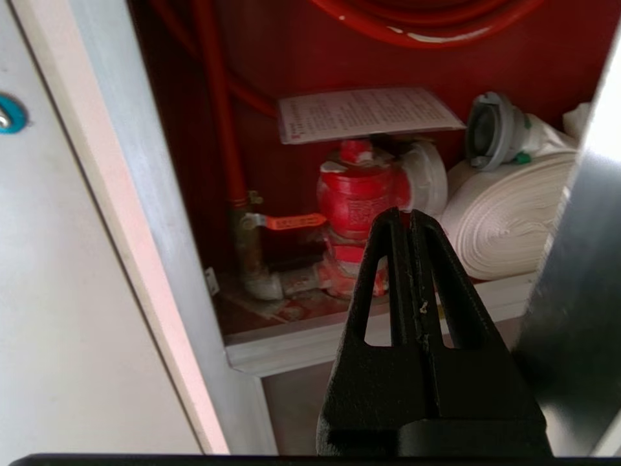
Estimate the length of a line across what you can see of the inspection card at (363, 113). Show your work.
Real size: about 20.5 cm
Endpoints: (277, 121), (447, 106)
Apparent size = sqrt((447 - 277)^2 + (121 - 106)^2) = 171 px
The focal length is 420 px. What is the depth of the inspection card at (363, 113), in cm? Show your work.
Depth = focal length * real size / apparent size = 420 * 20.5 / 171 = 50.4 cm
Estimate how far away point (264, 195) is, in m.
0.628
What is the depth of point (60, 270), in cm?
65.8
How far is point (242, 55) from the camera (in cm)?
52.0
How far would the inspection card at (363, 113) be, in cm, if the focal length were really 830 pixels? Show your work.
Depth = focal length * real size / apparent size = 830 * 20.5 / 171 = 99.5 cm
